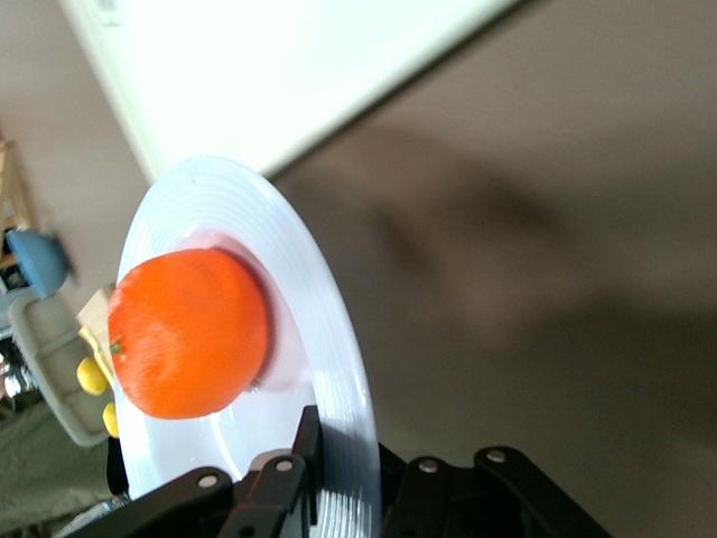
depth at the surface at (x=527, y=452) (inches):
7.6
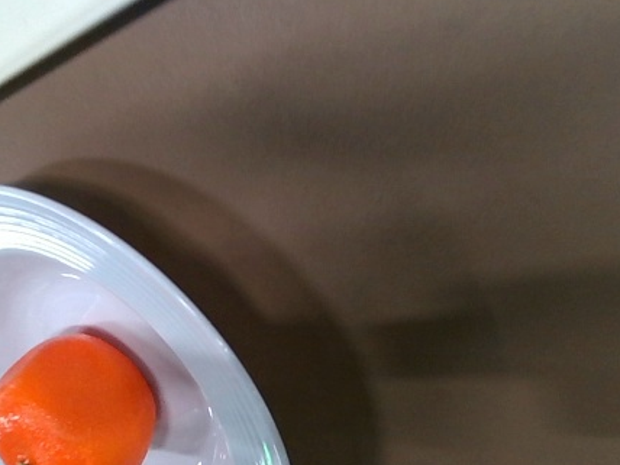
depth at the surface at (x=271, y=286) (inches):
7.9
